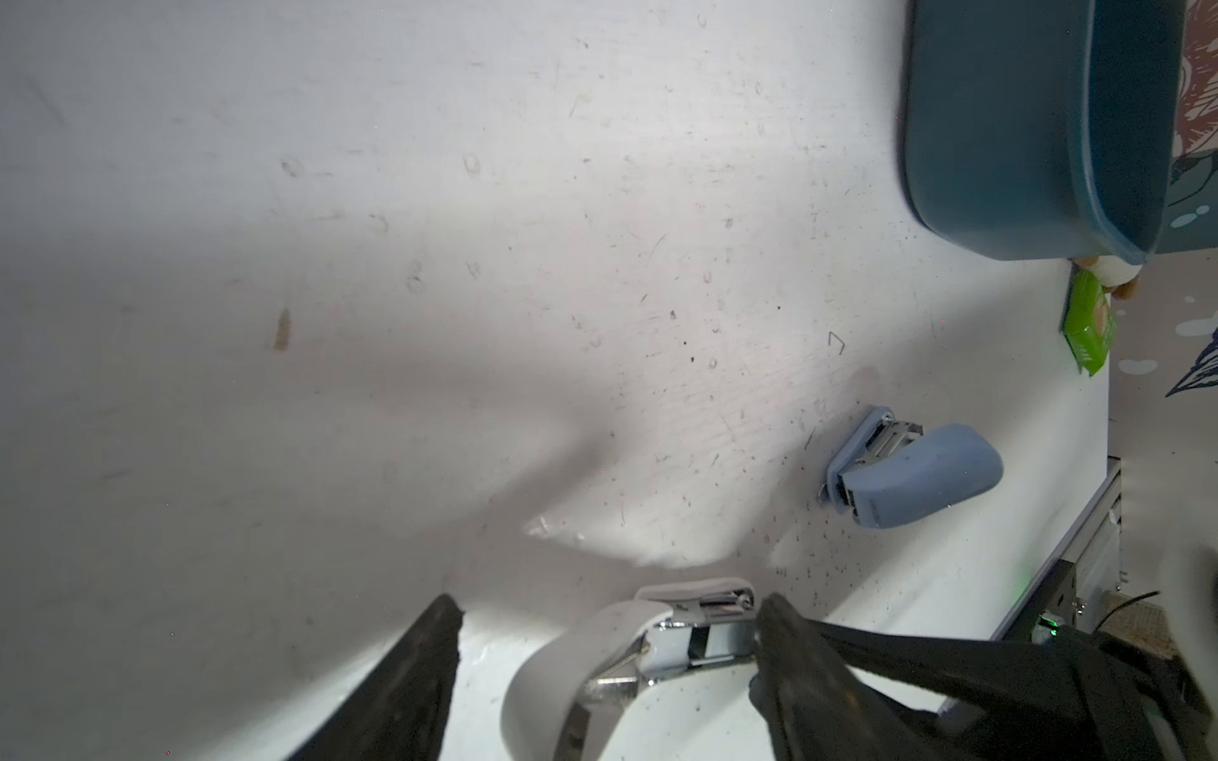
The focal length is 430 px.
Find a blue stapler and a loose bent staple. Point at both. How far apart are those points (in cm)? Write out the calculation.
Blue stapler: pixel (922, 474), depth: about 17.0 cm
Loose bent staple: pixel (833, 338), depth: about 19.0 cm
Difference in the image plane: about 5.8 cm
Depth difference = 19.0 - 17.0 = 2.0 cm
Straight-line distance = sqrt(difference in the image plane^2 + depth difference^2) = sqrt(5.8^2 + 2.0^2) = 6.1 cm
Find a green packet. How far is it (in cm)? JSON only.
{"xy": [1087, 330], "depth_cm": 35.2}
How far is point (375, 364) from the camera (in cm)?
9.9
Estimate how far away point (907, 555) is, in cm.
24.0
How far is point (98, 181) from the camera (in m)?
0.075
